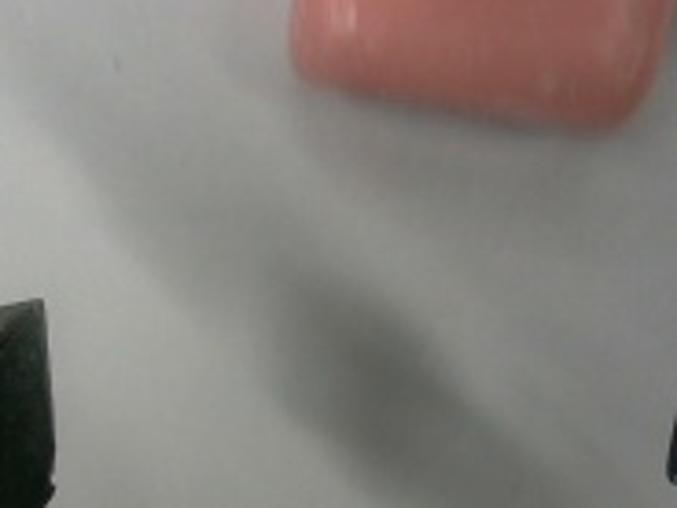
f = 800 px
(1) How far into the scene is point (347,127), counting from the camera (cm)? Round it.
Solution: Roughly 14 centimetres from the viewpoint.
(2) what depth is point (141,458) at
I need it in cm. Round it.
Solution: I'd estimate 15 centimetres.
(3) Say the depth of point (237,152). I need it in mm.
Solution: About 144 millimetres.
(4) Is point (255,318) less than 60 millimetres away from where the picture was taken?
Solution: No.
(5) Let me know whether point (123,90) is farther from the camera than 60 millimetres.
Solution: Yes.
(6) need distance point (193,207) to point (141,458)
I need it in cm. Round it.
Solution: The distance is about 5 centimetres.
